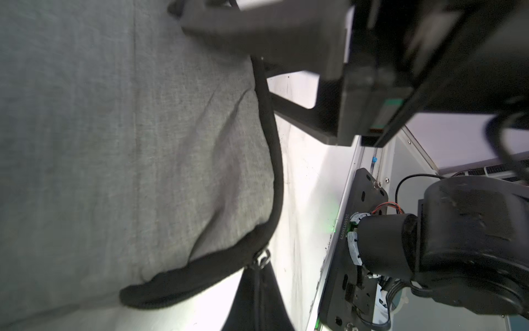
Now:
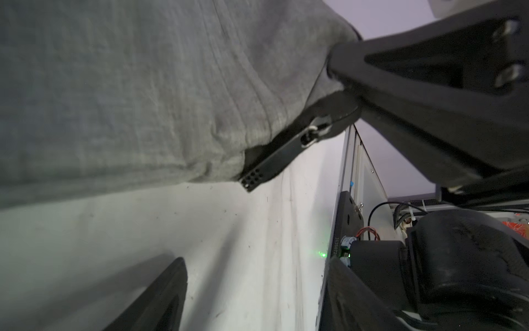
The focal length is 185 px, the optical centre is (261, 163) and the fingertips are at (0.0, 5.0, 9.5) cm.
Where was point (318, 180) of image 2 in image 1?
[323, 162]
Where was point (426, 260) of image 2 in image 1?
[425, 231]
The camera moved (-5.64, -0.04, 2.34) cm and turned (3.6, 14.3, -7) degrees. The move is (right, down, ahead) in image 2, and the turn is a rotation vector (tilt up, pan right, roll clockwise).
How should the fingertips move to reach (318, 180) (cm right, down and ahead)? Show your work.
Match in image 1: (323, 162)
Lens distortion: small
Corrected for the turn = (323, 162) rotated by (-3.6, -14.3, 7) degrees = (274, 178)
Shift in x = 274 - 318 = -44 px
Pixels from centre = 274 - 261 = 13 px
Depth = (focal length * move right - pixels from centre * move ahead) / shift = (185 * (-5.64) - 13 * 2.34) / (-44) = (-1043.4 - 30.42) / (-44) = -1073.82 / (-44) = 24.4 cm
Right of the camera ≈ 7.4 cm
Down from the camera ≈ 2.1 cm
Offset = (right, down, depth) - fingertips = (7.4, 2.1, 24.4) - (0.0, 5.0, 9.5) = (7.4, -2.9, 14.9) cm
If I closed now, would that point be between the fingertips? no
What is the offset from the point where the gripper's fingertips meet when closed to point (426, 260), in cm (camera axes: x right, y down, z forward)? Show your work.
Match in image 1: (425, 231)
Lens distortion: small
Corrected for the turn = (425, 231) rotated by (-3.6, -14.3, 7) degrees = (351, 247)
Shift in x = 351 - 426 = -75 px
Pixels from centre = 351 - 261 = 90 px
Depth = (focal length * move right - pixels from centre * move ahead) / shift = (185 * (-5.64) - 90 * 2.34) / (-75) = (-1043.4 - 210.6) / (-75) = -1254 / (-75) = 16.7 cm
Right of the camera ≈ 15.0 cm
Down from the camera ≈ 8.2 cm
Offset = (right, down, depth) - fingertips = (15.0, 8.2, 16.7) - (0.0, 5.0, 9.5) = (15.0, 3.2, 7.2) cm
If I closed now, would that point be between the fingertips? no
